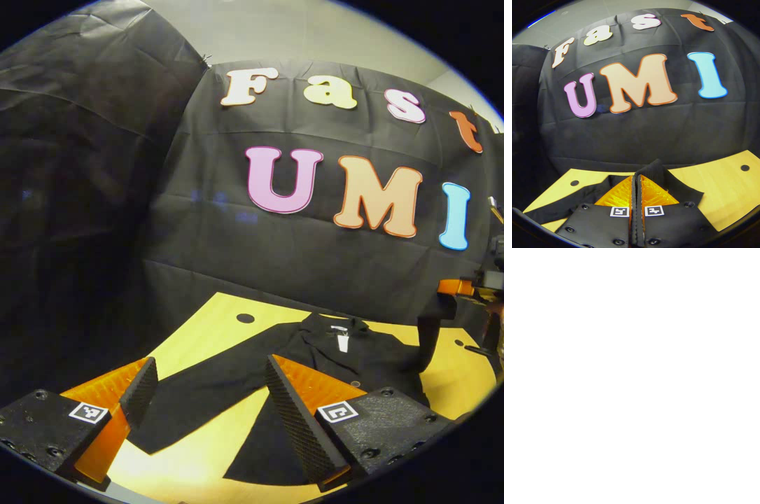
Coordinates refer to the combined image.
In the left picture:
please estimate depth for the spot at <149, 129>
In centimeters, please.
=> The camera is 67.1 cm from the spot at <149, 129>.
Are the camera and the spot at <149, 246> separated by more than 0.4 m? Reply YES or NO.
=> YES
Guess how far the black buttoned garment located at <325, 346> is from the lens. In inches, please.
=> Looks like 19.3 in.
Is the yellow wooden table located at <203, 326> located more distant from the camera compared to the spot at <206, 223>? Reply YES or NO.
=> NO
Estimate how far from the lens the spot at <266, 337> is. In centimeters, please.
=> Maybe 49.2 cm.
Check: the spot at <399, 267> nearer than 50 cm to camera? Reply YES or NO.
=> NO
